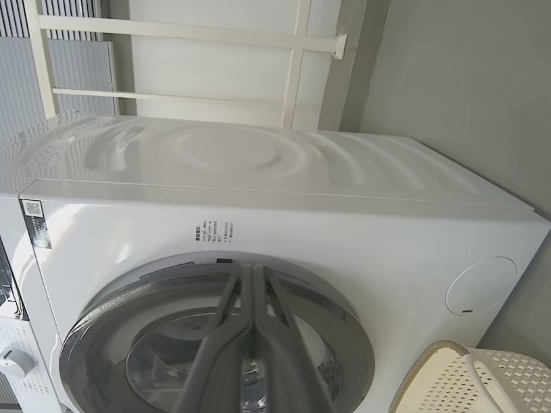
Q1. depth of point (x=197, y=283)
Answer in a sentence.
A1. The camera sees point (x=197, y=283) at a depth of 0.355 m.

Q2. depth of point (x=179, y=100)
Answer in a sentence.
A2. The camera sees point (x=179, y=100) at a depth of 1.002 m.

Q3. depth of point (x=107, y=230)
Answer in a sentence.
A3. The camera sees point (x=107, y=230) at a depth of 0.356 m.

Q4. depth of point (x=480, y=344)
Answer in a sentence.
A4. The camera sees point (x=480, y=344) at a depth of 0.529 m.

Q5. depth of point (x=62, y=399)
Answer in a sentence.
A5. The camera sees point (x=62, y=399) at a depth of 0.477 m.

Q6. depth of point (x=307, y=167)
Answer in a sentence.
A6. The camera sees point (x=307, y=167) at a depth of 0.489 m.

